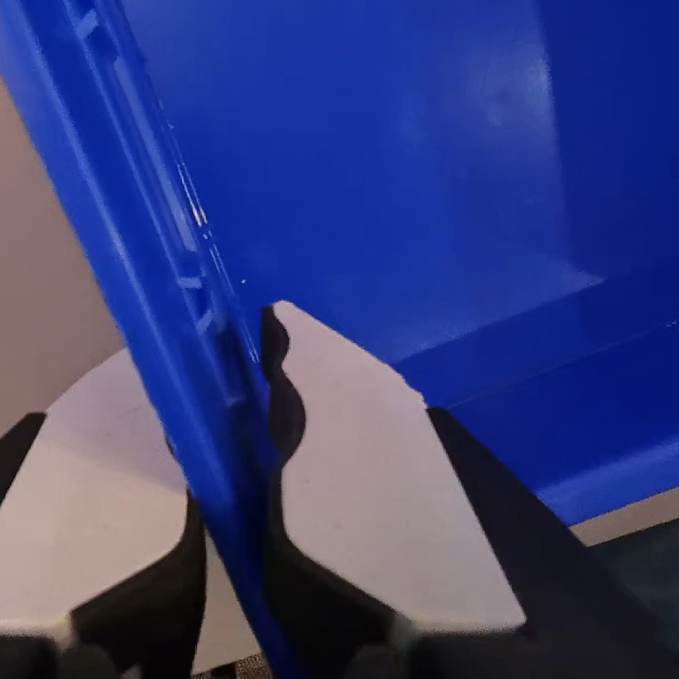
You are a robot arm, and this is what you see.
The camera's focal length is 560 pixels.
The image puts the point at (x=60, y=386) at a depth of sixteen centimetres.
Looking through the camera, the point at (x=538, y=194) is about eighteen centimetres away.
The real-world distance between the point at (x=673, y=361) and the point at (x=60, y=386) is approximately nineteen centimetres.
